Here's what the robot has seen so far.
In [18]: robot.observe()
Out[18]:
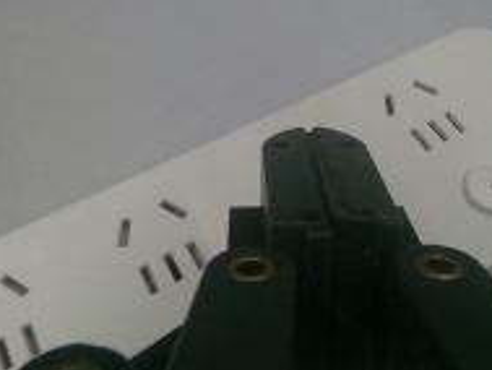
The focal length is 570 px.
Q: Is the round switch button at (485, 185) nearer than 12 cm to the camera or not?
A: Nope
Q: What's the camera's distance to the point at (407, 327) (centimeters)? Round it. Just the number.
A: 6
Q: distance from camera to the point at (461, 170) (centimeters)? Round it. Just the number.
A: 16
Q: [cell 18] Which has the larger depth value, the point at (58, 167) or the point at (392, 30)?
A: point at (392, 30)
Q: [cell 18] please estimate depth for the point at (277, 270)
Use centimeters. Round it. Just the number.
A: 7
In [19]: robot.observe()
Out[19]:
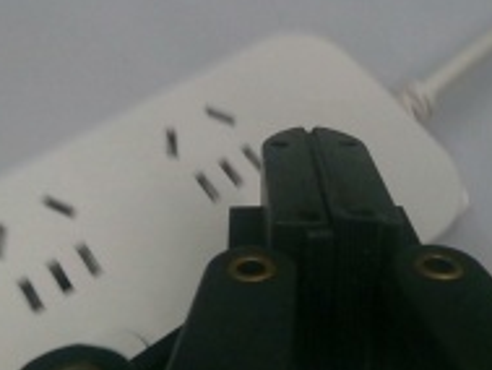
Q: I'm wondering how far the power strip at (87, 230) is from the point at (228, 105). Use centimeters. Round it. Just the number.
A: 4
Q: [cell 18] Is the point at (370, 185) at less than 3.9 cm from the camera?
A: Nope
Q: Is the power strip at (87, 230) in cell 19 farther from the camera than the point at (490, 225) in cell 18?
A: Nope
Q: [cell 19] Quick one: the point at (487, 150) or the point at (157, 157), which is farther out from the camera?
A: point at (487, 150)
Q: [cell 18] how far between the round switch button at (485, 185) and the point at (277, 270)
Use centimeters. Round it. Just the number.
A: 10
